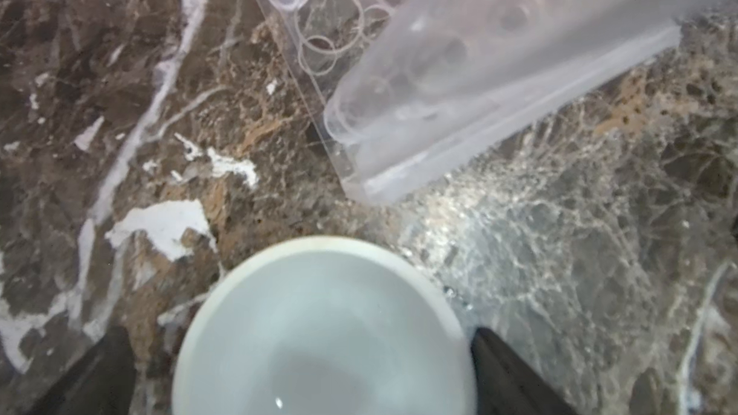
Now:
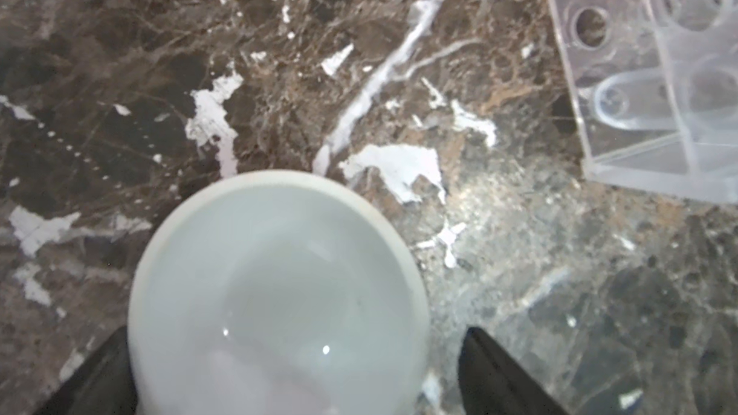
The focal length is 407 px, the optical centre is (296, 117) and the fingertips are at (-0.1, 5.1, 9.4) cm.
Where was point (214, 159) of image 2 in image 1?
out of view
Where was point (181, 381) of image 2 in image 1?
out of view
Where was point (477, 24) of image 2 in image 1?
[219, 72]
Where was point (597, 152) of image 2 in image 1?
[352, 169]
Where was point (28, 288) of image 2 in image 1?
out of view
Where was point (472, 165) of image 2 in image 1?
[237, 207]
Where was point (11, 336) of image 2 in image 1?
out of view
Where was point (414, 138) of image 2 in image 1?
[176, 193]
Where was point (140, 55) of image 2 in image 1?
out of view
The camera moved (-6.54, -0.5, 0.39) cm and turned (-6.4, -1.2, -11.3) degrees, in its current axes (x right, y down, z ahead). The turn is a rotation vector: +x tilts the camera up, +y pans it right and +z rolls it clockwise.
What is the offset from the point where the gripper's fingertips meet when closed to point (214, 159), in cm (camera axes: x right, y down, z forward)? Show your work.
In image 1: out of view, so can't triangulate
Depth ≈ 11.0 cm
Right of the camera = (x - centre x) × depth / focal length = (214 - 296) × 11.0 / 407 = -2.2 cm
Down from the camera = (y - centre y) × depth / focal length = (159 - 117) × 11.0 / 407 = 1.1 cm
From the fingertips = (right, down, depth) - fingertips = (-2.2, 1.1, 11.0) - (-0.1, 5.1, 9.4) = (-2.1, -4.0, 1.6) cm
If I closed now, would that point be between the fingertips? no
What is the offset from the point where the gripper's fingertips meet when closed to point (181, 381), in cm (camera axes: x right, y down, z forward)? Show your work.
In image 1: out of view, so can't triangulate
Depth ≈ 8.7 cm
Right of the camera ≈ -2.4 cm
Down from the camera ≈ 5.3 cm
From the fingertips = (right, down, depth) - fingertips = (-2.4, 5.3, 8.7) - (-0.1, 5.1, 9.4) = (-2.3, 0.2, -0.7) cm
If I closed now, would that point be between the fingertips? maybe
